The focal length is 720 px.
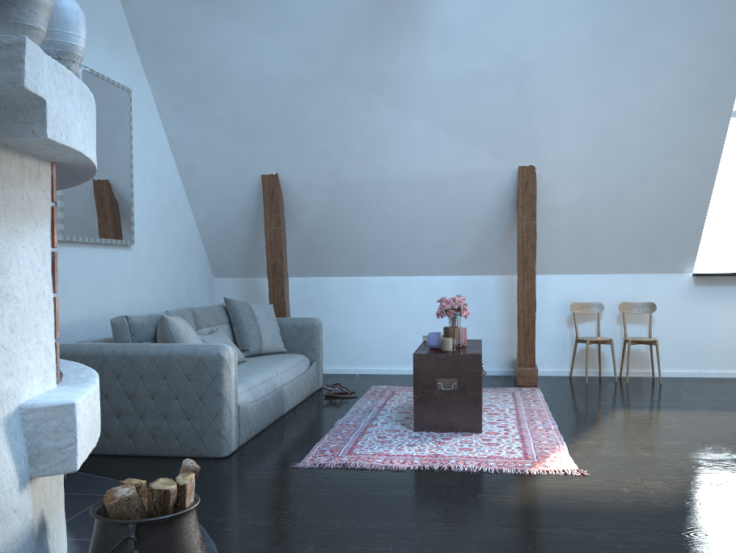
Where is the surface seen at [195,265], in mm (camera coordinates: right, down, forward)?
(-1622, -98, 6769)

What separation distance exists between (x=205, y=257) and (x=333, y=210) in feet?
4.70

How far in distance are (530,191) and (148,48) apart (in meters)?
3.28

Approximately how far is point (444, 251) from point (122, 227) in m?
2.86

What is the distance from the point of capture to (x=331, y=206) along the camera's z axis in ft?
21.3

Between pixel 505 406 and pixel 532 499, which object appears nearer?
pixel 532 499

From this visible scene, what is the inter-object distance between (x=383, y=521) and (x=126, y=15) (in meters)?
4.39

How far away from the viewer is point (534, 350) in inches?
245

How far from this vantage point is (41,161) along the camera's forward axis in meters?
2.21

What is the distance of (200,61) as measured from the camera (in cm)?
569

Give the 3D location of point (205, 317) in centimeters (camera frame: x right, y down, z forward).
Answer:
(-121, 31, 534)

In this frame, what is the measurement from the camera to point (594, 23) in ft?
16.8

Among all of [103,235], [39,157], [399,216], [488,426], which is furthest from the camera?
[399,216]

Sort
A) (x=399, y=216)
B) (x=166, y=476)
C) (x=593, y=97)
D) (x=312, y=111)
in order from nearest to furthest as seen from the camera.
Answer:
(x=166, y=476) → (x=593, y=97) → (x=312, y=111) → (x=399, y=216)

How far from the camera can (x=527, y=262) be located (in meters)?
6.10

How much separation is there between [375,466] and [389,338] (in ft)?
10.9

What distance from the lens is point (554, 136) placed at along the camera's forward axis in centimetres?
576

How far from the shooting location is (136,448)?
13.0 feet

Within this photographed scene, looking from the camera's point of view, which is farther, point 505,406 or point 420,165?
point 420,165

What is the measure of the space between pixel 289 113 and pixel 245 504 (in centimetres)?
363

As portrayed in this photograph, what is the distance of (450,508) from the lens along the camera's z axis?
9.93 feet

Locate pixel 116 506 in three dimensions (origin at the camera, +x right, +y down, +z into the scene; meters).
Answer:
(-0.74, 0.67, 2.11)

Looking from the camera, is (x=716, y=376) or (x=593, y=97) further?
(x=716, y=376)
